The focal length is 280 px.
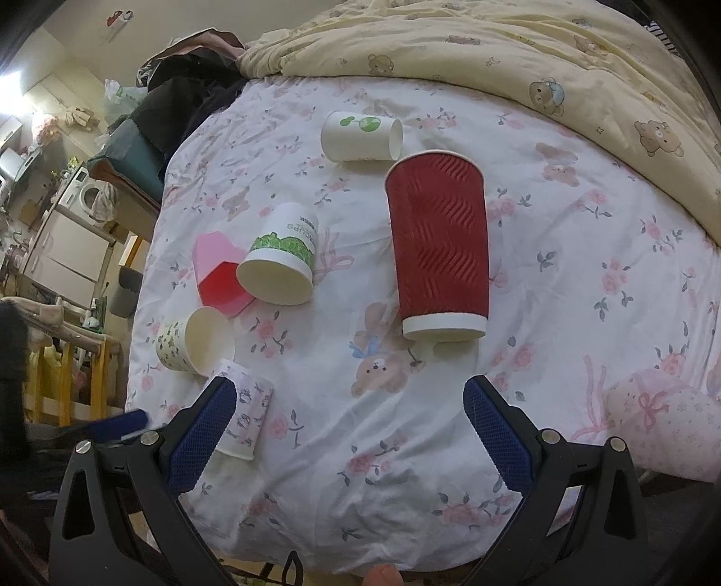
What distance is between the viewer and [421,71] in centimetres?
31.0

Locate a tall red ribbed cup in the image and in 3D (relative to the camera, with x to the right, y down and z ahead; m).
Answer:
(439,252), at (0.057, -0.030, 0.169)

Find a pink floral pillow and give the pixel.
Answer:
[658,428]

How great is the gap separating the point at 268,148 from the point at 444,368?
431mm

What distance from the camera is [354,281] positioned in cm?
25.0

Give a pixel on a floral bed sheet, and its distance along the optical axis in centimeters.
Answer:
(563, 288), 16.8 centimeters

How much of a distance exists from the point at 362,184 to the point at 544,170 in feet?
0.666

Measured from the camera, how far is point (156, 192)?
0.506 m

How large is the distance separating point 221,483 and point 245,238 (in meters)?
0.286

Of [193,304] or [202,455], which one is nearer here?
[202,455]

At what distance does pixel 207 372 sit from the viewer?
23.4 centimetres

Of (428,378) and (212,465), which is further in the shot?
(212,465)

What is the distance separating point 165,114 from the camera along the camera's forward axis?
0.542 metres

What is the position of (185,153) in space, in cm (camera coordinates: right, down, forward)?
(-39.6, -35.4, 51.7)

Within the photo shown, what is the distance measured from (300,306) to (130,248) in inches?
81.45

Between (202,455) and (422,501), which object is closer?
(202,455)

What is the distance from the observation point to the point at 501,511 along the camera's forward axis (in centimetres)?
12.0

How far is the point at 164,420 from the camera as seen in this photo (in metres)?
0.254

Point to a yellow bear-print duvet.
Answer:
(495, 49)

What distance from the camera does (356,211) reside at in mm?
283

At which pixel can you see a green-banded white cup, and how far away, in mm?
(282, 261), 215 mm

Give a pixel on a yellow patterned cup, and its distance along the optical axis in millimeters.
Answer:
(194, 340), 229 millimeters

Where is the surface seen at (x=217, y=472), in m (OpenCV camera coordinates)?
(-0.128, 0.168, 0.210)
